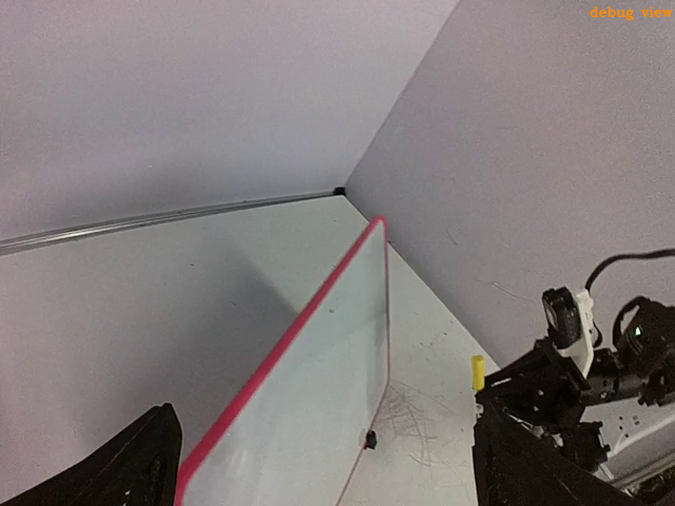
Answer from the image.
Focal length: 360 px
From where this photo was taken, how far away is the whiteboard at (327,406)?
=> 28.8 centimeters
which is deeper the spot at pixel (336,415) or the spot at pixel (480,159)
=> the spot at pixel (480,159)
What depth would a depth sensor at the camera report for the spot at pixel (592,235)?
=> 56.4 centimeters
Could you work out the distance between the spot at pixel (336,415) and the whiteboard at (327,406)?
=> 3.7 centimeters
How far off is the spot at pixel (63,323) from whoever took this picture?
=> 36.5 centimeters
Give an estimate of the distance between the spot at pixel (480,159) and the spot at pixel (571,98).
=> 23.9 centimeters
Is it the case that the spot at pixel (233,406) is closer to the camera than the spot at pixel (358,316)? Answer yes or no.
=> yes
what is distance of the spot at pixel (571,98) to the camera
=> 54.0 centimeters
